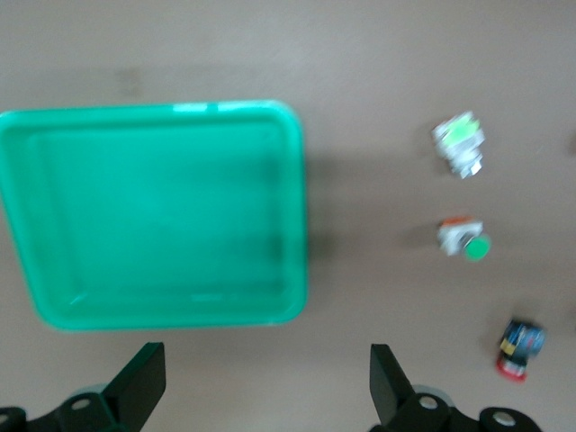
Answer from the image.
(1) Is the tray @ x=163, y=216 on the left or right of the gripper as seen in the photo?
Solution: Left, as far as I can tell.
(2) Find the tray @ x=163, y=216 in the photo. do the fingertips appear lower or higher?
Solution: The fingertips are lower in the photo.
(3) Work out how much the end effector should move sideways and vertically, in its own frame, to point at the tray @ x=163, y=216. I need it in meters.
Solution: The gripper should go 0.145 m to the left and 0.044 m up.
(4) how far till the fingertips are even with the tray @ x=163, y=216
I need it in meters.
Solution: 0.263 m ahead.
